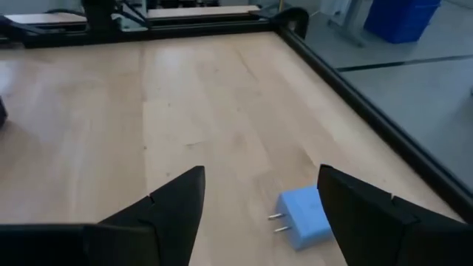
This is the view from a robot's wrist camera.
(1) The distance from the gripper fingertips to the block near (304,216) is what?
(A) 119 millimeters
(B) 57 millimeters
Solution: A
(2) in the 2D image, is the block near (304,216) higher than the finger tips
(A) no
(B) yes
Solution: A
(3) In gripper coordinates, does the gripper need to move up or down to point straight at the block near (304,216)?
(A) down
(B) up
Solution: A
